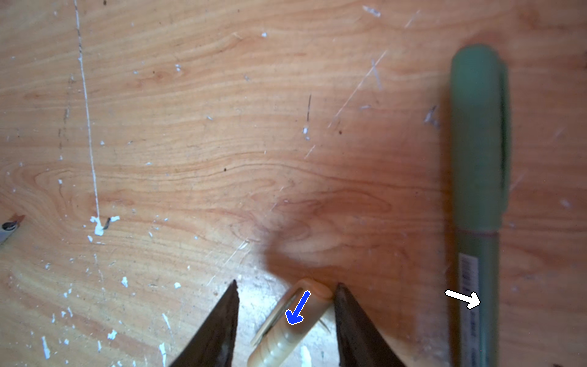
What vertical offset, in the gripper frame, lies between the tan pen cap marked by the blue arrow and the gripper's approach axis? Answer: Estimate: 0.010 meters down.
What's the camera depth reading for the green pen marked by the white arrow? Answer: Roughly 0.071 meters.
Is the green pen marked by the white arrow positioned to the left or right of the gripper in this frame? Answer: Right, I think.
